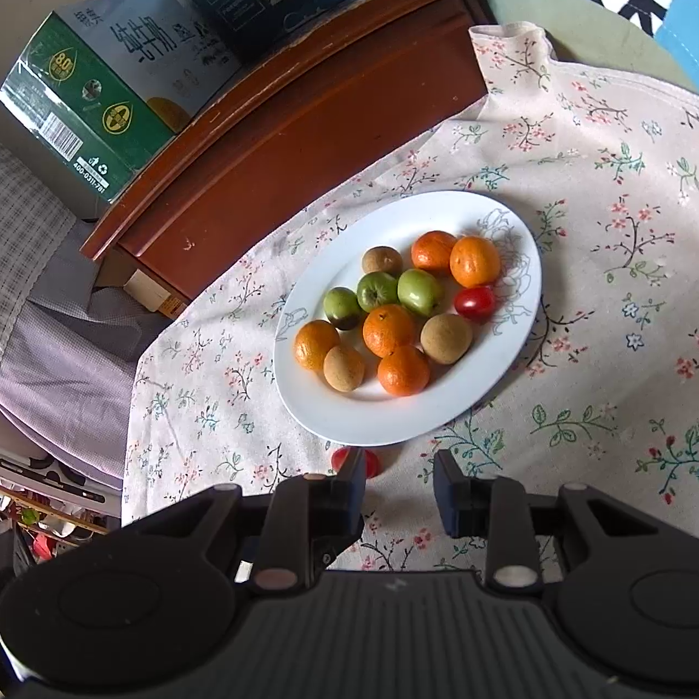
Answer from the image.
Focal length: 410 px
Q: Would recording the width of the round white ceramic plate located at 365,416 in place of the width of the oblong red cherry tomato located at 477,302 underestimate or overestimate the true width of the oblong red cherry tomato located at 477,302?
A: overestimate
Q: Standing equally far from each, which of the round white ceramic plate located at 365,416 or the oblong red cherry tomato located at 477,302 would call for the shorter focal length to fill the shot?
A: the round white ceramic plate
